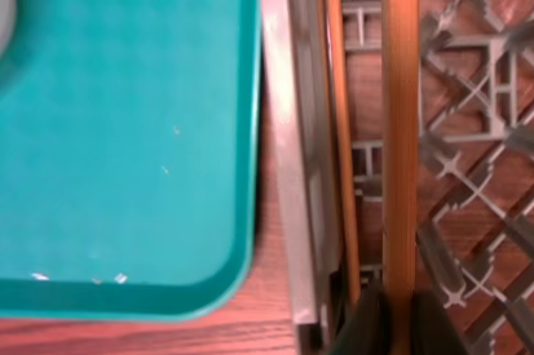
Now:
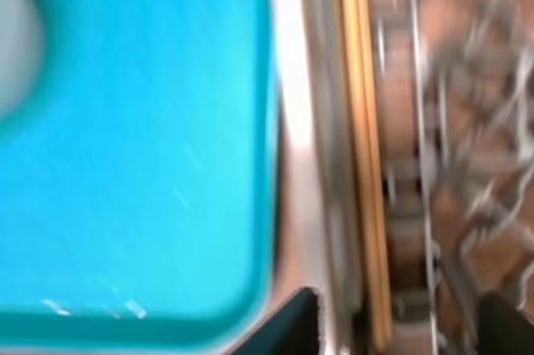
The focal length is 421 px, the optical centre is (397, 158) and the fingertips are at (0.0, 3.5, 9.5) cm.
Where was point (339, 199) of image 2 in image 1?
[319, 167]
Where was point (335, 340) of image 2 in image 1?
[314, 297]
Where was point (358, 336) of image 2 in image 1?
[336, 294]
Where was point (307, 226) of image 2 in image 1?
[287, 188]
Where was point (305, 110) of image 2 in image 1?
[288, 80]
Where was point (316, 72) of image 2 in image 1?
[298, 50]
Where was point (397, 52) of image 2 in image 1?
[375, 35]
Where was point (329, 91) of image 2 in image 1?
[310, 64]
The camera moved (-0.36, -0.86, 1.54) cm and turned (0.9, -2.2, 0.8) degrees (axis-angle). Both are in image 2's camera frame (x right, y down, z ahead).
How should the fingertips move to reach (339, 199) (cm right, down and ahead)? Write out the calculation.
Match in image 1: (319, 167)
Lens distortion: small
With the camera's turn undone = (319, 167) rotated by (-0.9, 2.2, -0.8) degrees = (336, 175)
Parallax in y = 175 - 199 = -24 px
Pixels from centre = 175 - 158 = 17 px
Depth = (focal length · move down - pixels from centre · move ahead) / parallax = (421 · (-0.86) - 17 · 1.54) / (-24) = (-362.06 - 26.18) / (-24) = -388.24 / (-24) = 16.2 cm
Right of the camera = (x - centre x) · depth / focal length = (339 - 397) · 16.2 / 421 = -2.2 cm
Down from the camera = (y - centre y) · depth / focal length = (199 - 158) · 16.2 / 421 = 1.6 cm
From the fingertips = (right, down, depth) - fingertips = (-2.2, 1.6, 16.2) - (0.0, 3.5, 9.5) = (-2.2, -1.9, 6.7) cm
If I closed now, would that point be between the fingertips? no
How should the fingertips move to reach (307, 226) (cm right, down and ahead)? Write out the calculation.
Match in image 1: (287, 188)
Lens distortion: small
With the camera's turn undone = (287, 188) rotated by (-0.9, 2.2, -0.8) degrees = (304, 196)
Parallax in y = 196 - 226 = -30 px
Pixels from centre = 196 - 158 = 38 px
Depth = (focal length · move down - pixels from centre · move ahead) / parallax = (421 · (-0.86) - 38 · 1.54) / (-30) = (-362.06 - 58.52) / (-30) = -420.58 / (-30) = 14.0 cm
Right of the camera = (x - centre x) · depth / focal length = (307 - 397) · 14.0 / 421 = -3.0 cm
Down from the camera = (y - centre y) · depth / focal length = (226 - 158) · 14.0 / 421 = 2.3 cm
From the fingertips = (right, down, depth) - fingertips = (-3.0, 2.3, 14.0) - (0.0, 3.5, 9.5) = (-3.0, -1.2, 4.5) cm
If I closed now, would that point be between the fingertips? no
